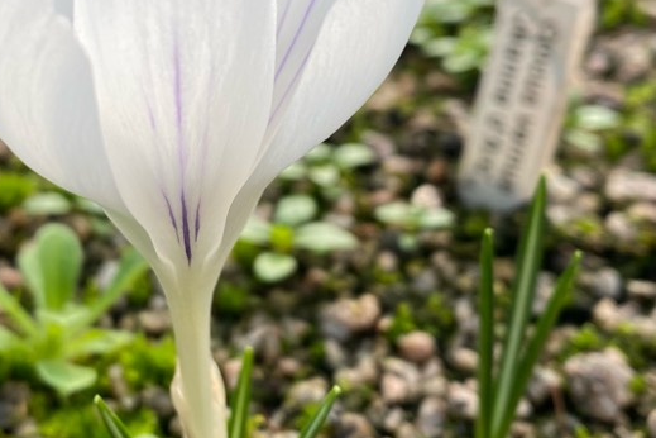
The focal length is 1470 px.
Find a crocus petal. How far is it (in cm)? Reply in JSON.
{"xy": [177, 60], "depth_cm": 15.1}
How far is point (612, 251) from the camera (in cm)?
28.0
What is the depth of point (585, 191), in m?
0.298
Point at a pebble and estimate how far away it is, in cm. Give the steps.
Location: (599, 384)
Endpoints: (585, 353), (617, 420)
Size in pixels = √((617 − 585)² + (420 − 353)²) = 74 px
True size ≈ 1.2 cm
Distance = focal length × true size ÷ size in pixels = 1470 × 1.2 ÷ 74 = 23.8 cm
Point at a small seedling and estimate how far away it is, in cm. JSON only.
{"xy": [516, 343], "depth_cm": 21.7}
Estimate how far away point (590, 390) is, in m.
0.244
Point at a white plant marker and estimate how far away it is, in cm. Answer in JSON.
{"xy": [527, 80], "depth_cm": 27.0}
